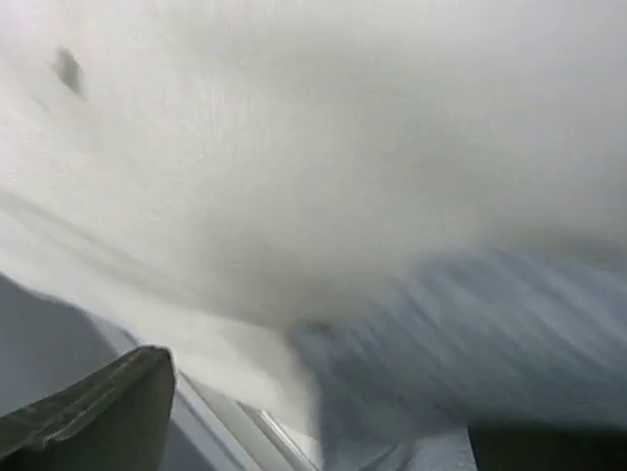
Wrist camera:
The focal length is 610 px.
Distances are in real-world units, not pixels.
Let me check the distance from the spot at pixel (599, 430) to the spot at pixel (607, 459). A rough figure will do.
1 cm
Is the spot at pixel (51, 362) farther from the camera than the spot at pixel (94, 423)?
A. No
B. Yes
B. Yes
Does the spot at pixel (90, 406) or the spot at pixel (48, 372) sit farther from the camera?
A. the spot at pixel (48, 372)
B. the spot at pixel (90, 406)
A. the spot at pixel (48, 372)
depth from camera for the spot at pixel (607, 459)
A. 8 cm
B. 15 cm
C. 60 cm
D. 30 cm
A. 8 cm
